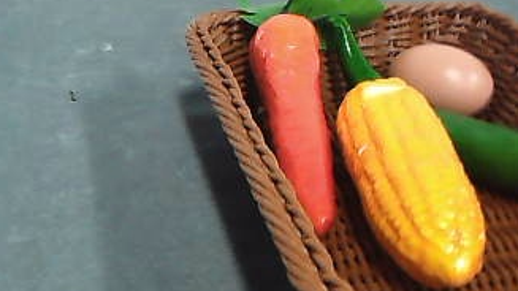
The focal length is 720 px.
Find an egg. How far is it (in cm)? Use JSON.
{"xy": [442, 78], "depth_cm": 40.6}
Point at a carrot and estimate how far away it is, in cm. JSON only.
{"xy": [295, 106], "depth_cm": 36.6}
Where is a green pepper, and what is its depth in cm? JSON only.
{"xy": [509, 154], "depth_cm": 34.7}
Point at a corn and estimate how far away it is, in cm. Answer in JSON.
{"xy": [411, 181], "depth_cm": 29.8}
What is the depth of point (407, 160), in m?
0.308
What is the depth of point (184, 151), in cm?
42.2
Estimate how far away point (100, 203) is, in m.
0.377
